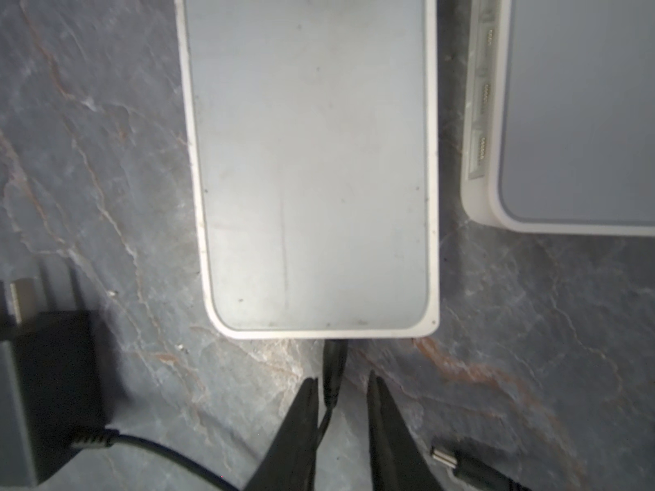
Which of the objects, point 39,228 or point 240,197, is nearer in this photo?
point 240,197

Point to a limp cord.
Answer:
[136,442]

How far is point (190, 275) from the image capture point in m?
0.11

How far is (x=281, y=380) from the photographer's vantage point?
111 millimetres

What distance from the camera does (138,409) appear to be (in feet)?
0.40

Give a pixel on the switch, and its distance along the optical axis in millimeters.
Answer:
(314, 170), 79 millimeters

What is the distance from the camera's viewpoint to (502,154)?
0.07 m

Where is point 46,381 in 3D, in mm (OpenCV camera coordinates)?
(-99, 45, 104)

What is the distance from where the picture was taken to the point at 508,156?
70 millimetres

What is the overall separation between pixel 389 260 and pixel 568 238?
0.216 feet

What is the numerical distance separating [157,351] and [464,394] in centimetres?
12.2

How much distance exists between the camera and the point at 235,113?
80 millimetres

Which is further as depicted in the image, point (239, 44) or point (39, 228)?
point (39, 228)

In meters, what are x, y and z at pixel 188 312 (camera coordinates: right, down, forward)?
(-0.055, 0.025, 0.113)

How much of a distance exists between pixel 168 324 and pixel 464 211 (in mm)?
120

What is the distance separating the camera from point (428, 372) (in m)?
0.10

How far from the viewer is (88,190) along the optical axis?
11.1cm

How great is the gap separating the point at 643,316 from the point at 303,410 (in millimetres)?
118
